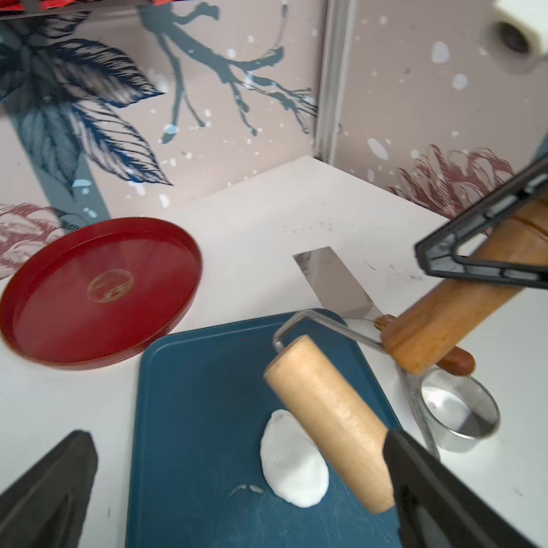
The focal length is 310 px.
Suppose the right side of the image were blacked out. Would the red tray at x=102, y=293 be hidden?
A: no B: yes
A
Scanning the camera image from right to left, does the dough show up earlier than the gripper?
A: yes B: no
A
